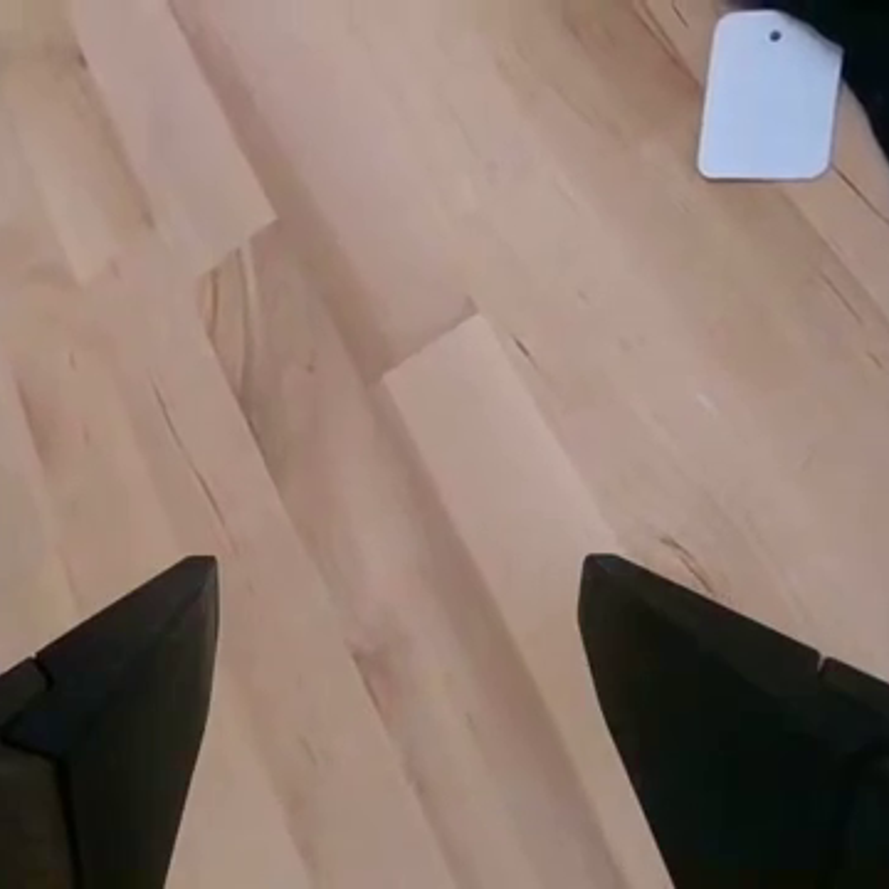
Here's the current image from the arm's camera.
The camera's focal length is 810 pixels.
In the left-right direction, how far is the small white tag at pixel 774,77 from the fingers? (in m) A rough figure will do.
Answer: 0.12 m to the right
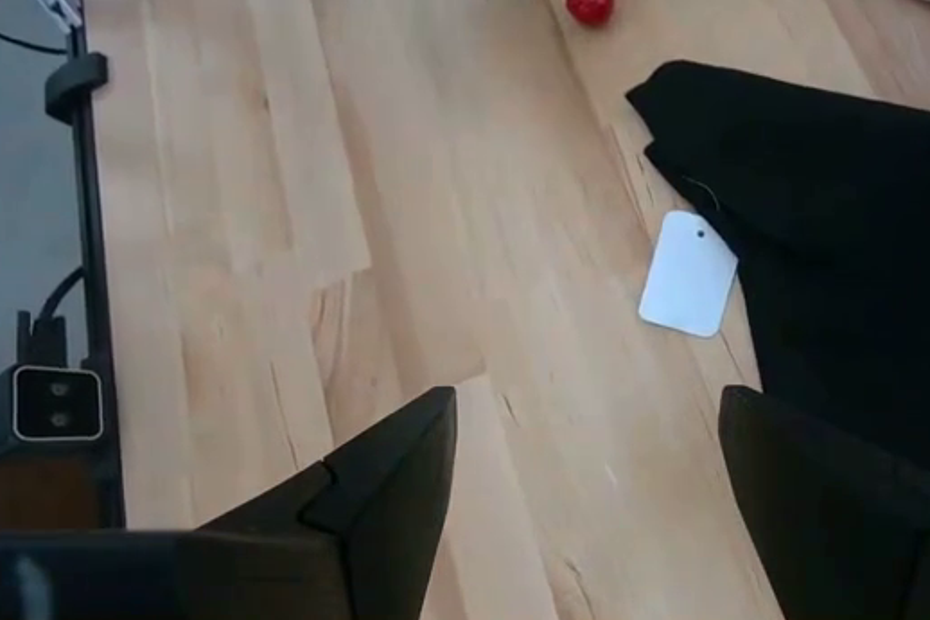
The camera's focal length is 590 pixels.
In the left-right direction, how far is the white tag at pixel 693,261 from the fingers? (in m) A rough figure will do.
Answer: 0.06 m to the right
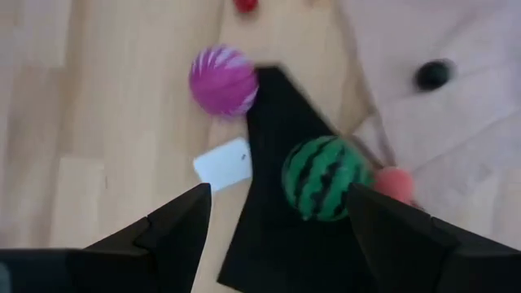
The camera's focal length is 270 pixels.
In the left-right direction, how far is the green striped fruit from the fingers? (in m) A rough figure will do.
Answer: 0.03 m to the right
